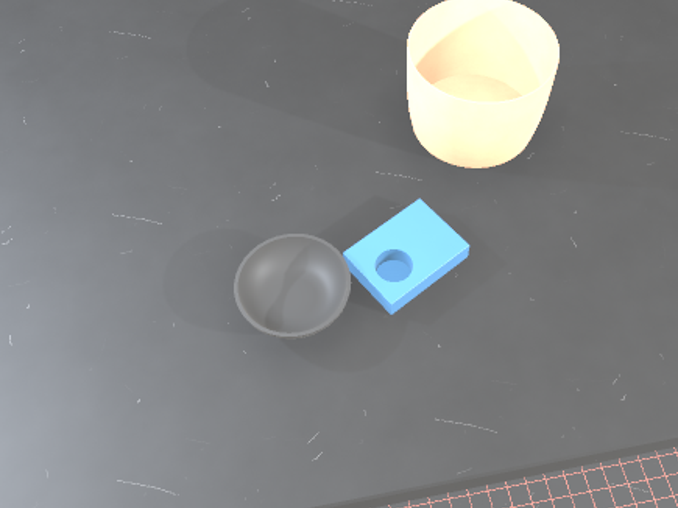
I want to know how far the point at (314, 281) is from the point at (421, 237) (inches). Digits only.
3.8
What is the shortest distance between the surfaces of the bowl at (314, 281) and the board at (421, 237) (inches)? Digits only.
0.3
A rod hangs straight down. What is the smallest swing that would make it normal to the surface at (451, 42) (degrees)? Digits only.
86
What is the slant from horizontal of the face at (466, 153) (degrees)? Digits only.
83
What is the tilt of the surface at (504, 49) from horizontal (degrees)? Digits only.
86
